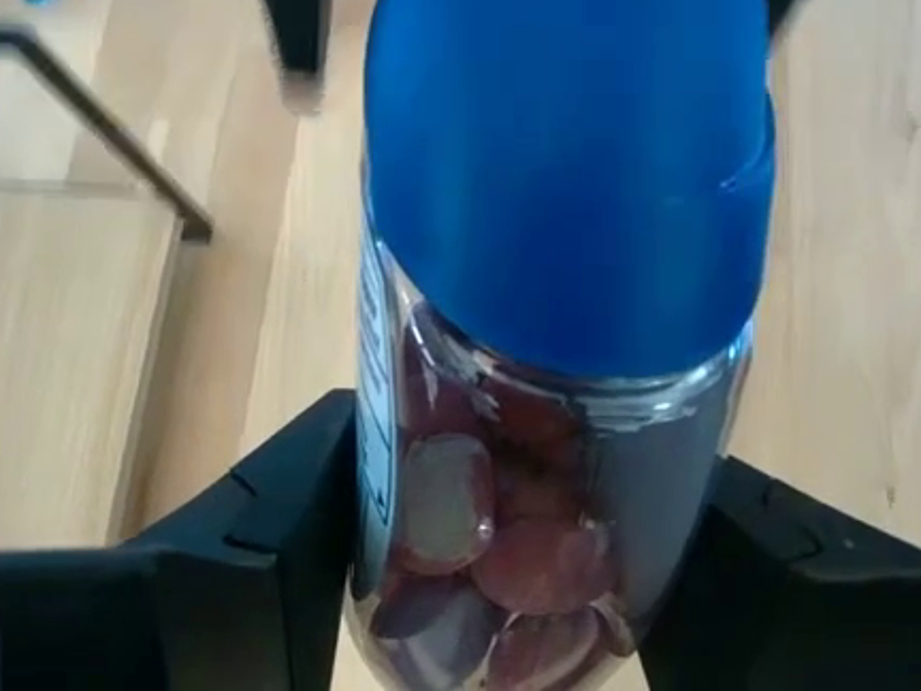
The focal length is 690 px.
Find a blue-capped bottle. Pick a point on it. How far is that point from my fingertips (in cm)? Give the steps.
Where the fingertips would meet: at (480, 434), depth ≈ 11.0 cm
Blue-capped bottle: at (548, 308), depth ≈ 6.3 cm
Forward = object depth - fingertip depth = 6.3 - 11.0 = -4.7 cm
Right of the fingertips ≈ 0.2 cm
Down from the fingertips ≈ -2.0 cm
Total distance = sqrt(forward^2 + right^2 + down^2) = sqrt((-4.7)^2 + 0.2^2 + (-2.0)^2) = 5.1 cm
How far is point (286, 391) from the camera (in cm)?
37.9
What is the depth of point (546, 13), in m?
0.06
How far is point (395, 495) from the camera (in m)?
0.07
